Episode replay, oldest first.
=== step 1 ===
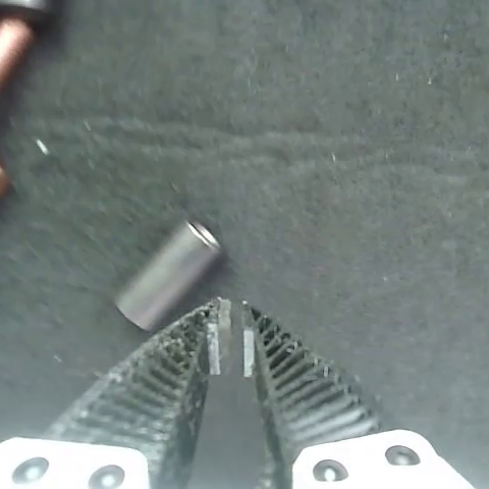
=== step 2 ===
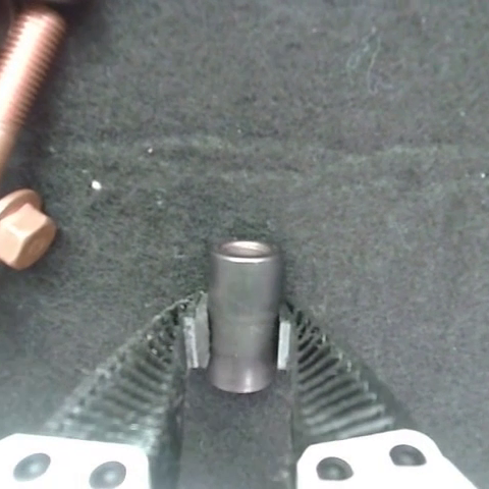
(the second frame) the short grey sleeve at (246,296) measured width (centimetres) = 1.7
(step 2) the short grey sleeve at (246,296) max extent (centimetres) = 3.8
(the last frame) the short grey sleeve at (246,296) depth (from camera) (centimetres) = 10.7
